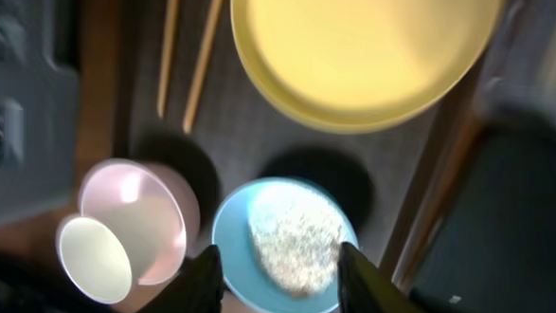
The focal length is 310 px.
In this photo, does the spot at pixel 3,145 lie less than 22in from the point the shot was taken from?
1) Yes
2) No
1
So is the spot at pixel 25,22 further from the camera than 4.7in, would you say?
1) No
2) Yes
2
Taking depth into account, what's the distance between the spot at pixel 81,232 and the spot at pixel 448,236?
1) 11.9in
2) 1.9in
3) 6.5in
4) 3.5in
1
Given the spot at pixel 448,236 and the spot at pixel 197,115, return the one closer to the camera.
1) the spot at pixel 197,115
2) the spot at pixel 448,236
2
Depth to the spot at pixel 402,230, please.
1) 10.2in
2) 5.0in
3) 41.6in
4) 20.6in
1
How far is the spot at pixel 81,232 from where the picture was taken?
1) 9.8in
2) 18.6in
1
